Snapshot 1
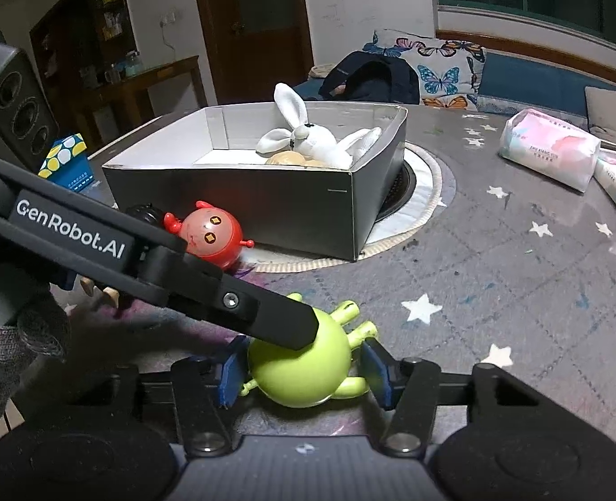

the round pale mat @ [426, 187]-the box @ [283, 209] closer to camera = The box.
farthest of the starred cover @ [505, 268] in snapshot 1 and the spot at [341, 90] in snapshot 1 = The spot at [341, 90] in snapshot 1.
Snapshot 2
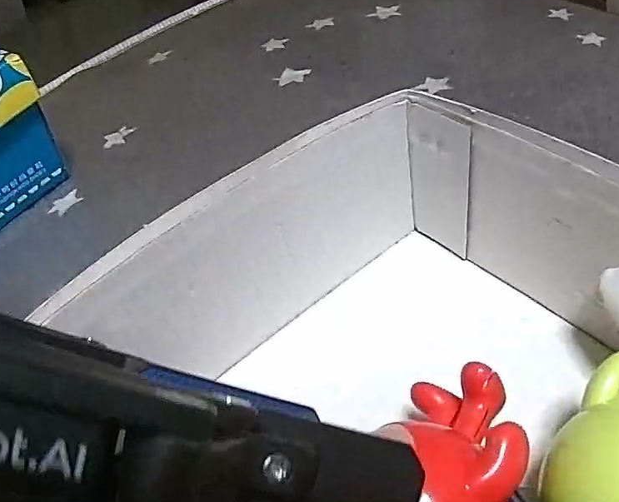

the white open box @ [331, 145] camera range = 22 cm.
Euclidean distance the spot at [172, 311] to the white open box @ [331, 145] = 8 cm.
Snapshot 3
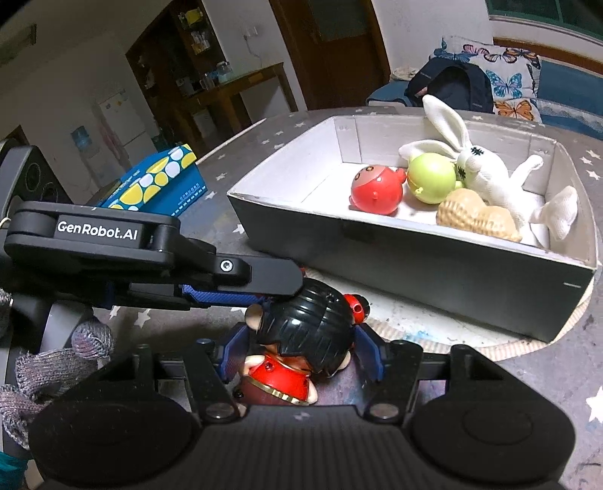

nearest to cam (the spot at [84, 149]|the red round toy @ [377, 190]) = The red round toy @ [377, 190].
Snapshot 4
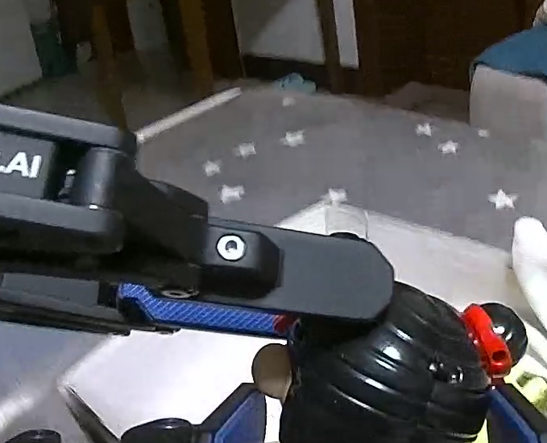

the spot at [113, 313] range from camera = 17 cm.
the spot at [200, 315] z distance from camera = 16 cm.
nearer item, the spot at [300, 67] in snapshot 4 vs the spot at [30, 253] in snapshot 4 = The spot at [30, 253] in snapshot 4.
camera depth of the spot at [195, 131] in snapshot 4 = 71 cm.
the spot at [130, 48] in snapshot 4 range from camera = 417 cm.
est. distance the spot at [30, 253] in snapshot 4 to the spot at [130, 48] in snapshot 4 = 438 cm.
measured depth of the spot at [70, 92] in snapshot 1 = 310 cm.
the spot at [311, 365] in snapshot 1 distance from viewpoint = 13 cm.
